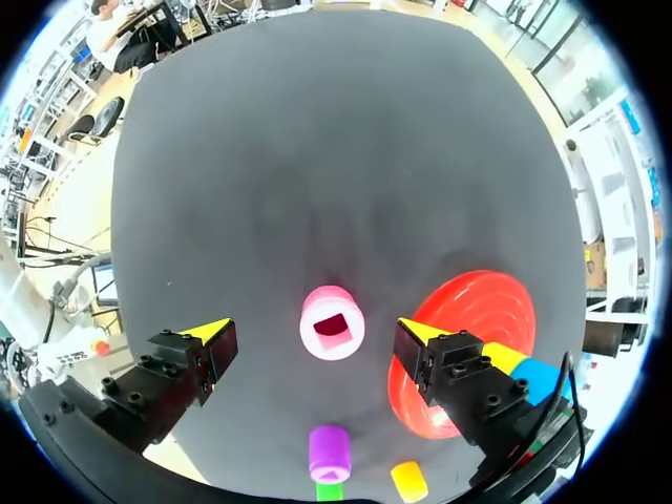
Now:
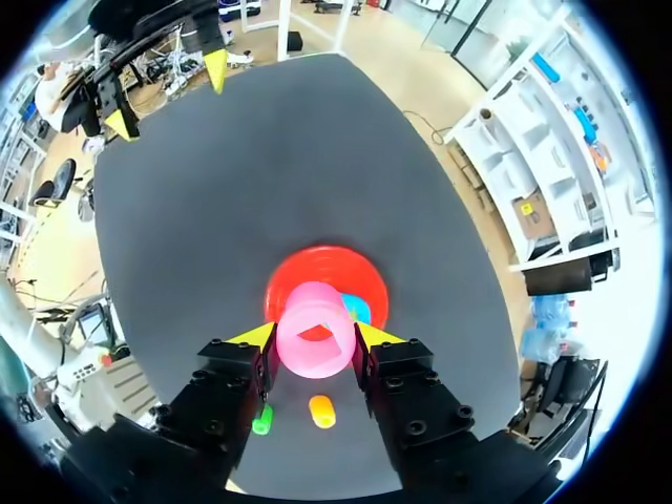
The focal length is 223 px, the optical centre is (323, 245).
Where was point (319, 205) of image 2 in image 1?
[495, 203]
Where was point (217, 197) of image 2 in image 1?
[342, 141]
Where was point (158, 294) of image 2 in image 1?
[189, 291]
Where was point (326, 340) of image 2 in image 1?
moved
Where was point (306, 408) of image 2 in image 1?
[386, 474]
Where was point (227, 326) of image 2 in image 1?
[318, 375]
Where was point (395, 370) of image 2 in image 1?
on the gripper
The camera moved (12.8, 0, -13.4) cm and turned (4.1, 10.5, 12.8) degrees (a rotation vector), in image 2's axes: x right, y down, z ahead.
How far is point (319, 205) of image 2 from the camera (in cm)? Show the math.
Same point in image 1: (495, 203)
Lens distortion: too large to triangulate
Depth by eye ≈ 33.0 cm
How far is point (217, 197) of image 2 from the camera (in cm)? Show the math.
Same point in image 1: (342, 141)
Lens distortion: too large to triangulate
Depth by eye ≈ 31.1 cm
